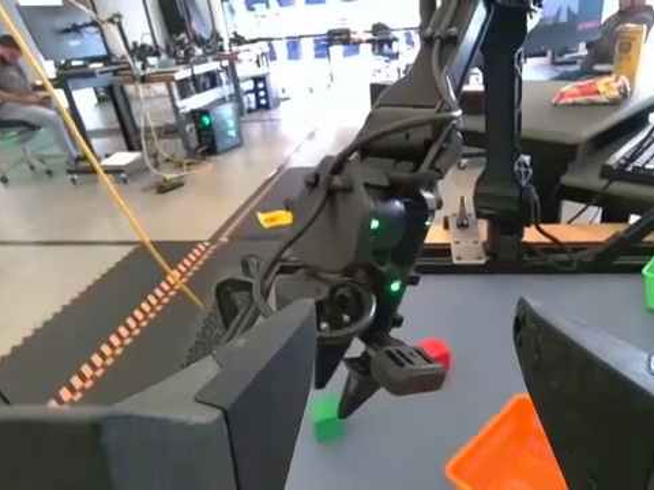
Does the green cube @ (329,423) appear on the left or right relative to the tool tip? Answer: left
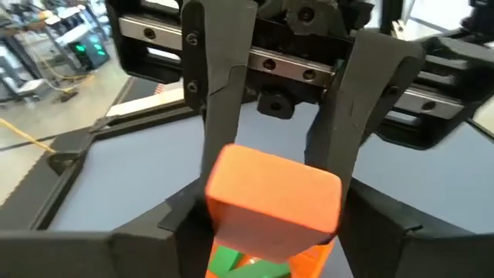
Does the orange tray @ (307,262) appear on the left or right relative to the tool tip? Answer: right
